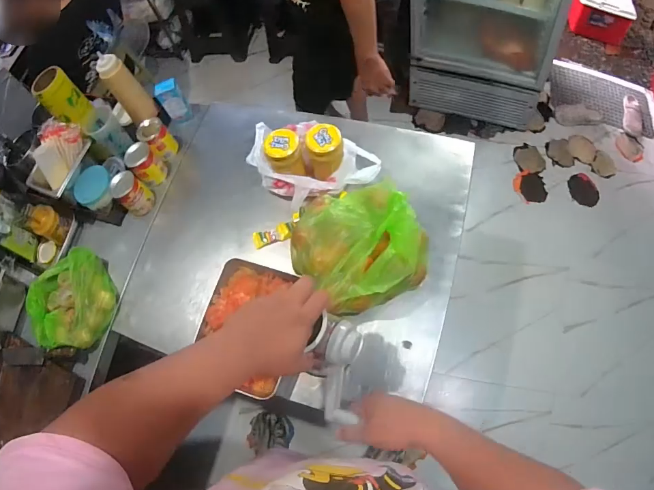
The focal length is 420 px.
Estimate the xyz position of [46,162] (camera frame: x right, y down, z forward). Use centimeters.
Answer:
(-70.5, -20.8, 87.0)

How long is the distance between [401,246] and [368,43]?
0.530m

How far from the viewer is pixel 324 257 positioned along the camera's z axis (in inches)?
29.71

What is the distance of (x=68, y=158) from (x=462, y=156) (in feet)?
3.070

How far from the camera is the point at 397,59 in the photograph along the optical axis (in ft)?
5.368

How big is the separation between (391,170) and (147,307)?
2.014ft

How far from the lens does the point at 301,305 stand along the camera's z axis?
0.549 meters

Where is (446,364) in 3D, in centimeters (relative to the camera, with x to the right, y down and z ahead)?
(44.1, 43.8, 144.9)

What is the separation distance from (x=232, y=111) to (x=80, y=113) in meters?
0.403

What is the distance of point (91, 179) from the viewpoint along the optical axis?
904mm

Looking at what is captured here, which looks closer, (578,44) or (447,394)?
(447,394)

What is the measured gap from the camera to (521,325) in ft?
4.704

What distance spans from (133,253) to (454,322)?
3.746 ft

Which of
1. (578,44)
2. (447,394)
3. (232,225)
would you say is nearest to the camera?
(232,225)

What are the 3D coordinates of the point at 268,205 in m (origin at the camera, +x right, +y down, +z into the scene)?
(-0.144, -0.097, 1.023)

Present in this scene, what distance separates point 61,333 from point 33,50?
1266 millimetres

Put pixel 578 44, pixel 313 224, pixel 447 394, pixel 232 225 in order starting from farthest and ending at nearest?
pixel 578 44 → pixel 447 394 → pixel 232 225 → pixel 313 224

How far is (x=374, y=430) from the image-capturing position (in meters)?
0.550

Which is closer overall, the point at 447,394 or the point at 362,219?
the point at 362,219

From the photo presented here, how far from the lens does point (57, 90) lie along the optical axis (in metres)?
0.764

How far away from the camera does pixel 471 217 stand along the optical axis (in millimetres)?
1670

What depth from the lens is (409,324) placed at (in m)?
0.799
